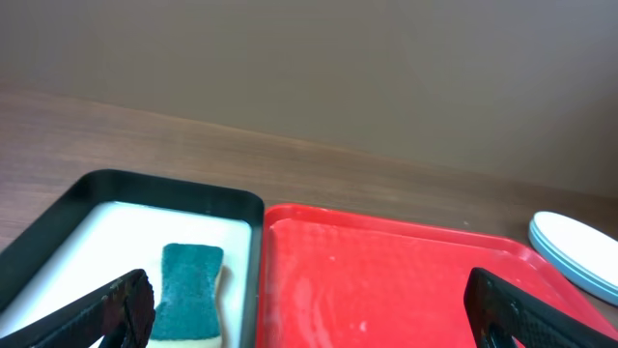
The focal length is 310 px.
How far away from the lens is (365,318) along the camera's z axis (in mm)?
298

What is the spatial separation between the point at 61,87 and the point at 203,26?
273 mm

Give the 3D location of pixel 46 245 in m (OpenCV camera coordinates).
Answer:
(-0.223, 0.060, 0.264)

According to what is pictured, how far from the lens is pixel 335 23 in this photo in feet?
1.752

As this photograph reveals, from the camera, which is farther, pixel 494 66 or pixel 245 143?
pixel 494 66

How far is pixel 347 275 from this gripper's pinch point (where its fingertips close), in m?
0.260

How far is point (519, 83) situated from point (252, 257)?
2.073 feet

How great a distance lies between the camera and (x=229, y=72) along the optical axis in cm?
55.5

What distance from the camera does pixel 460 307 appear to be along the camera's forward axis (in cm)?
34.0

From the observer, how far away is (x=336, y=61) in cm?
56.5

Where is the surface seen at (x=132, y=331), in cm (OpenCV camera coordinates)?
(-4.9, 4.3, 8.6)

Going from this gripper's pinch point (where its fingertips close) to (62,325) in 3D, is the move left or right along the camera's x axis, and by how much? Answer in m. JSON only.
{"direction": "left", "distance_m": 0.049}

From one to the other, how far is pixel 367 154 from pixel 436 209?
187mm

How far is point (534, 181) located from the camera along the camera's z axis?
0.755 m

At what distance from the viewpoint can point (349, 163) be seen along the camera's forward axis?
589 mm

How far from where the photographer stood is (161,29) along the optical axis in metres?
0.511

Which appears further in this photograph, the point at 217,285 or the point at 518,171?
the point at 518,171

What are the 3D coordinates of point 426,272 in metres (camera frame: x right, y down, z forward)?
(0.141, 0.117, 0.376)

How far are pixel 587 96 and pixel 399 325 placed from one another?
0.689m

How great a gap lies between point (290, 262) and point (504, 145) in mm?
602

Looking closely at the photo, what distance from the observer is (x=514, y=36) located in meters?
0.575

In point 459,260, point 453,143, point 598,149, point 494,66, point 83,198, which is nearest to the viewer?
point 83,198

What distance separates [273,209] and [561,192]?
0.750 metres

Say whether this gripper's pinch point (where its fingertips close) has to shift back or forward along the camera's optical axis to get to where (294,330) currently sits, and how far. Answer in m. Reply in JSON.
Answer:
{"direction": "forward", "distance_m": 0.174}

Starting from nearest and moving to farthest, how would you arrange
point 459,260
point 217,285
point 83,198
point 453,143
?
point 217,285 → point 83,198 → point 459,260 → point 453,143

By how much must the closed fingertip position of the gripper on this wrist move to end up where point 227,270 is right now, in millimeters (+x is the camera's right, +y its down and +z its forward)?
(-78, 58, 207)

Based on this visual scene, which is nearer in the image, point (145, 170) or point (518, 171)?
point (145, 170)
